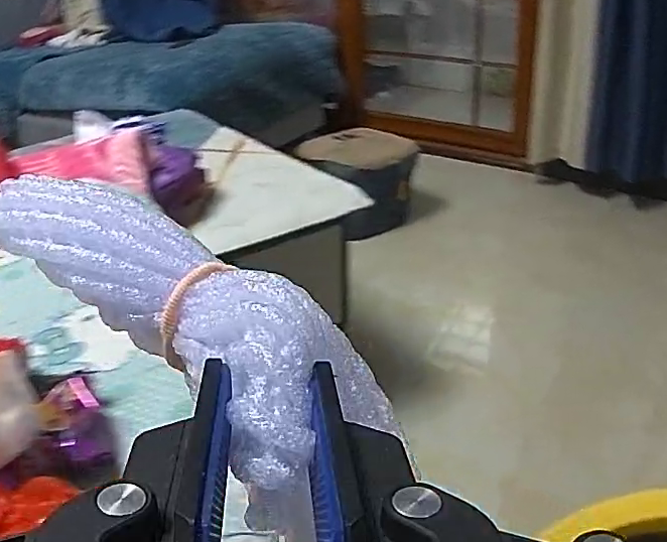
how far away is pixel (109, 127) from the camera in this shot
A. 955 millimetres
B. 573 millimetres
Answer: A. 955 millimetres
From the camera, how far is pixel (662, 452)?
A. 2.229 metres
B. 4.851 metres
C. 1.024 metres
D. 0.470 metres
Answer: C. 1.024 metres
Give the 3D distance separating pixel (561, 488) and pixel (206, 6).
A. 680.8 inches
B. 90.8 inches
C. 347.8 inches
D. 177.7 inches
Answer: B. 90.8 inches
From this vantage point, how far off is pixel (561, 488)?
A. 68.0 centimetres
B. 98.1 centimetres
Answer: B. 98.1 centimetres
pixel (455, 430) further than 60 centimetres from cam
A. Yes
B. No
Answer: A. Yes
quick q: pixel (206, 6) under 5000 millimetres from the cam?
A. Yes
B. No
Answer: A. Yes
